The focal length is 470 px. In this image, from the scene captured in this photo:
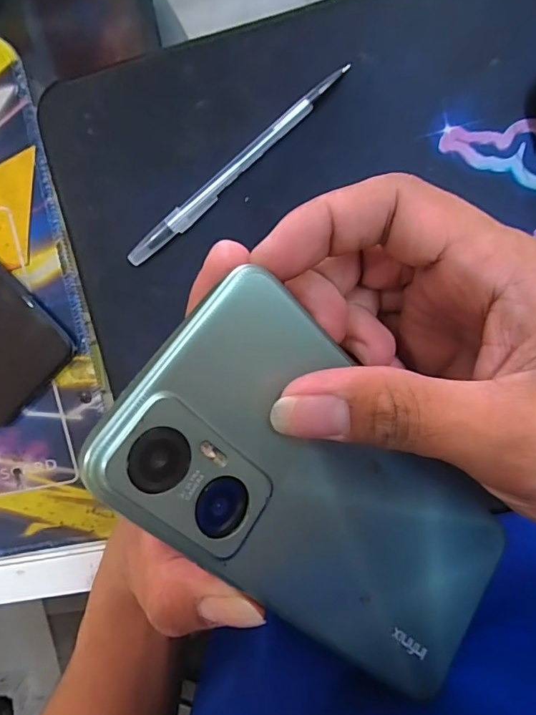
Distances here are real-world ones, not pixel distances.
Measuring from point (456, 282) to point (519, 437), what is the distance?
1.84 inches

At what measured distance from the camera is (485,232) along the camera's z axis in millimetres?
130

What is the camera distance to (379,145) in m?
0.256

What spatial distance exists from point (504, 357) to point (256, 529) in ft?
0.280

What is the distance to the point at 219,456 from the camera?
0.425 ft

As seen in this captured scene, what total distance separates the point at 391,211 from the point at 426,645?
0.504 ft

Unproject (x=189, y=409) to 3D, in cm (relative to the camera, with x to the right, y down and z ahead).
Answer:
(-2.1, 1.4, 12.4)

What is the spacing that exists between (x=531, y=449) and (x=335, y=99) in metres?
0.215

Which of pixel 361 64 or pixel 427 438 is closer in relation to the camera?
pixel 427 438

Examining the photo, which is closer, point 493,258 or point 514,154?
point 493,258

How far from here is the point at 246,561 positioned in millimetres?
135

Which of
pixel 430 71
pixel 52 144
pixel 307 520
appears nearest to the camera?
pixel 307 520

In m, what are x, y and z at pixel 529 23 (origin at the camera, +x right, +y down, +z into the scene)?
(0.132, -0.169, 0.239)

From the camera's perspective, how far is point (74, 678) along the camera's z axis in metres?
0.255

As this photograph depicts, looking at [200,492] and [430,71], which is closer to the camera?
[200,492]

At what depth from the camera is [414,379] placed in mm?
130

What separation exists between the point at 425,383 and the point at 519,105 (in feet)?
0.659

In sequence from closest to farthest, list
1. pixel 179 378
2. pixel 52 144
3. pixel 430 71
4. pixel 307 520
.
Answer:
1. pixel 179 378
2. pixel 307 520
3. pixel 430 71
4. pixel 52 144

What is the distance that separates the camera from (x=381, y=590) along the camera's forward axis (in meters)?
0.163

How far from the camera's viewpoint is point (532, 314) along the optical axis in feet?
0.403

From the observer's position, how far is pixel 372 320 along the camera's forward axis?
0.543 ft

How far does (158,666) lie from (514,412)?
24.1 cm

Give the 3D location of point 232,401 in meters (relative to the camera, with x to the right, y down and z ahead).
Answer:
(-0.010, 0.012, 0.132)
